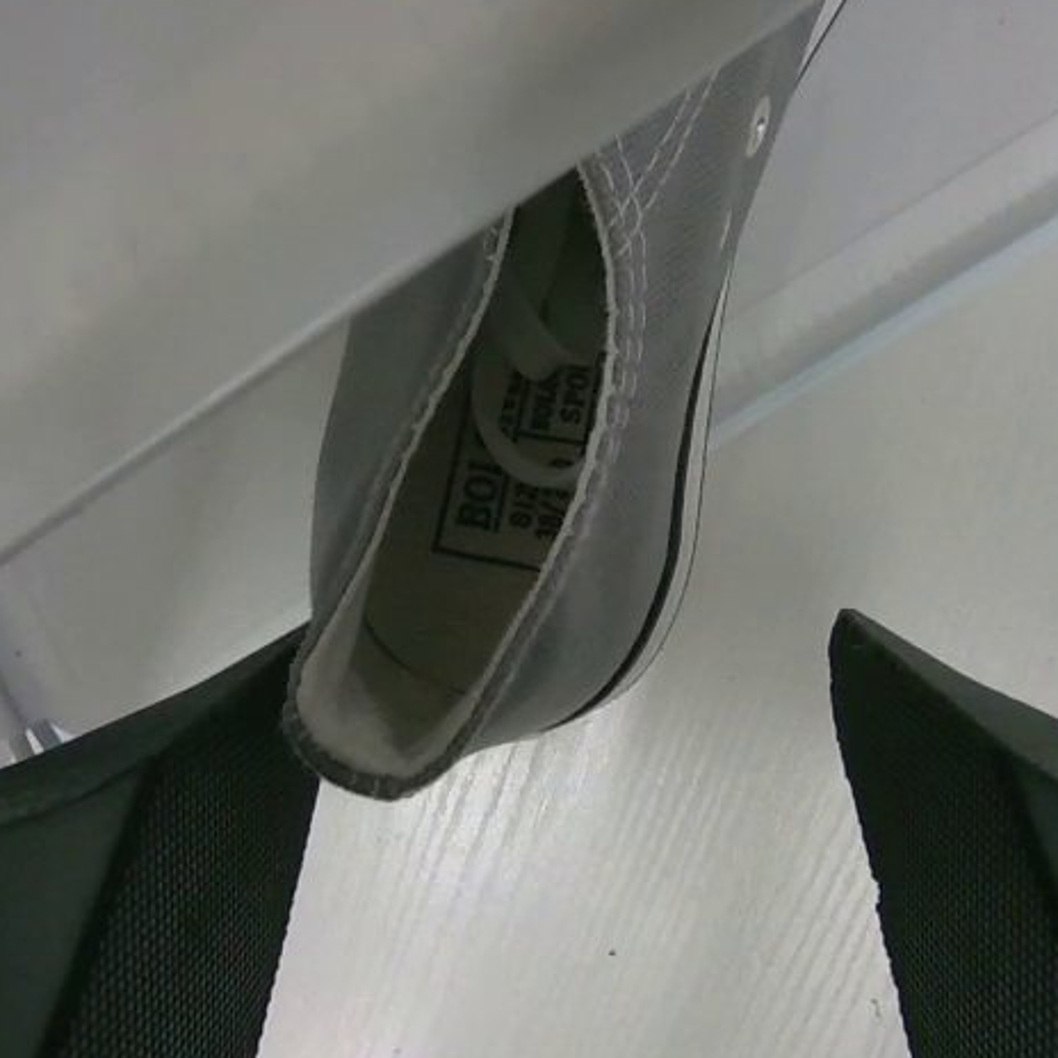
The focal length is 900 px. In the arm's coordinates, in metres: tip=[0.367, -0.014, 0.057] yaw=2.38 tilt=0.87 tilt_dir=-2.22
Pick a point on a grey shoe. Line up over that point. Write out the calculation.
Grey shoe: pixel (530, 518)
Going straight down, the gripper lands at: (606, 604)
Error right in the image ≈ -0.010 m
Error up in the image ≈ 0.019 m
Image right, in the arm's axes = (cos(yaw), sin(yaw)) = (cos(2.38), sin(2.38)) = (-0.724, 0.690)
Image up, in the arm's axes = (-sin(yaw), cos(yaw)) = (-0.690, -0.724)
Move = error right · image right + error up · image up = -0.010 · (-0.724, 0.690) + 0.019 · (-0.690, -0.724) = (-0.006, -0.021) m
New position = tip + move = (0.367, -0.014) + (-0.006, -0.021) = (0.361, -0.035) m
Length of the move = √((-0.006)² + (-0.021)²) = 0.022 m
Lined up before moving (within 0.02 m)? 0.022 ≥ 0.02, so no
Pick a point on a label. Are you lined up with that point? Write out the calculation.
Label: pixel (482, 500)
Going straight down, the gripper lands at: (606, 604)
Error right in the image ≈ -0.020 m
Error up in the image ≈ 0.022 m
Image right, in the arm's axes = (cos(yaw), sin(yaw)) = (cos(2.38), sin(2.38)) = (-0.724, 0.690)
Image up, in the arm's axes = (-sin(yaw), cos(yaw)) = (-0.690, -0.724)
Move = error right · image right + error up · image up = -0.020 · (-0.724, 0.690) + 0.022 · (-0.690, -0.724) = (-0.001, -0.030) m
New position = tip + move = (0.367, -0.014) + (-0.001, -0.030) = (0.366, -0.044) m
Length of the move = √((-0.001)² + (-0.030)²) = 0.030 m
Lined up (within 0.02 m)? 0.030 ≥ 0.02, so no
